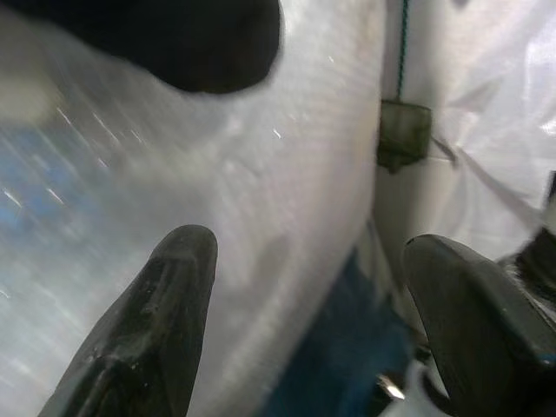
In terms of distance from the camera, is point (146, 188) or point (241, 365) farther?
point (241, 365)

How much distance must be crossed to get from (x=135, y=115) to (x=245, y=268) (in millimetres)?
104

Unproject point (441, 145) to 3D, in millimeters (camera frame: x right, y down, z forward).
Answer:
(177, -69, 393)

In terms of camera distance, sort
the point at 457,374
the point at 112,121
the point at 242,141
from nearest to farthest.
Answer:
the point at 457,374 < the point at 112,121 < the point at 242,141

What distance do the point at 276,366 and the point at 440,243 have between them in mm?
213

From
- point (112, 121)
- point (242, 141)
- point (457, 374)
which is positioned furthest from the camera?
point (242, 141)

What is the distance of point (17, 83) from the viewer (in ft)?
0.325

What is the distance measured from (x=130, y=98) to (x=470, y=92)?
34.6 cm

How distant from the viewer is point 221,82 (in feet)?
0.315

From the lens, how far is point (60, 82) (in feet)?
0.351

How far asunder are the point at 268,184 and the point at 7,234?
12.3 centimetres

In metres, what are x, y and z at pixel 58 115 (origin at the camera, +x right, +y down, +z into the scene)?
(-0.069, -0.028, 0.108)

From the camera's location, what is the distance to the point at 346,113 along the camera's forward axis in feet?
0.856

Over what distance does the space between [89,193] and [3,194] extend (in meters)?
0.024

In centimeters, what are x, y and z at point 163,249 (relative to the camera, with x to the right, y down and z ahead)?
(-2.6, 0.9, 7.9)

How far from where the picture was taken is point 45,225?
11.4 cm

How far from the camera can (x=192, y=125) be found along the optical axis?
151mm

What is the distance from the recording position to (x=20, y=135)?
0.333 ft

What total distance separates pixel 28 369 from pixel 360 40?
26.1 centimetres

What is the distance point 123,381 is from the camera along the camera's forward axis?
53mm

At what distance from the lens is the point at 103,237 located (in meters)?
0.129

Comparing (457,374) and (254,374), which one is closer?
(457,374)

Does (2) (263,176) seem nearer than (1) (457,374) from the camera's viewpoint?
No
